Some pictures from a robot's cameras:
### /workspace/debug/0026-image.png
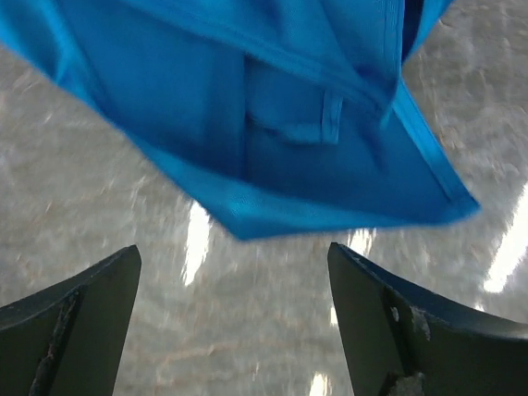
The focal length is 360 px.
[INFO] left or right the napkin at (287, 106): right
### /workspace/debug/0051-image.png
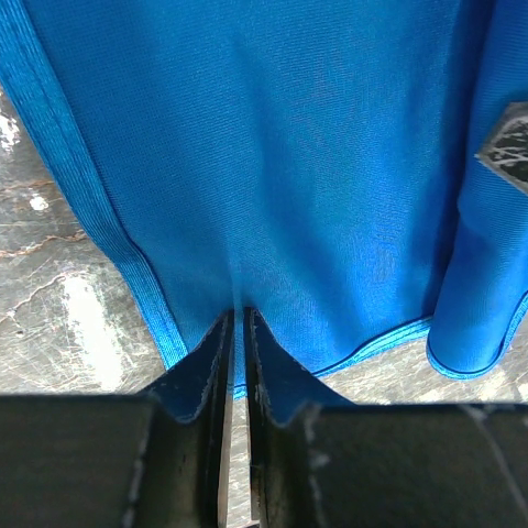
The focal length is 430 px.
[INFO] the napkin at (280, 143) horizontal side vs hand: right
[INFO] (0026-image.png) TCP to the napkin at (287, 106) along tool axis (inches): 2.9
